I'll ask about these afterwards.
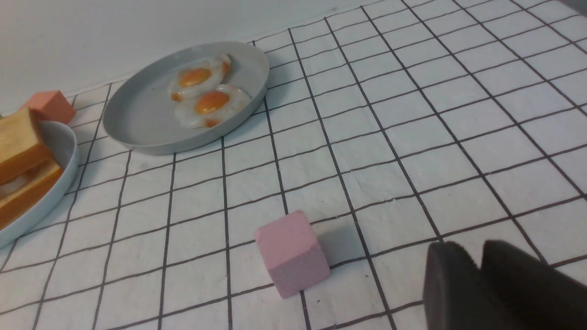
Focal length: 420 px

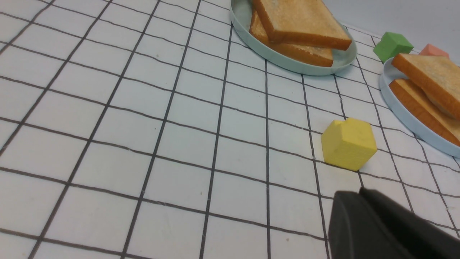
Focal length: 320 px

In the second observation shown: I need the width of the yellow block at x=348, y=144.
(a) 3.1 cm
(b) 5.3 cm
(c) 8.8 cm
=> b
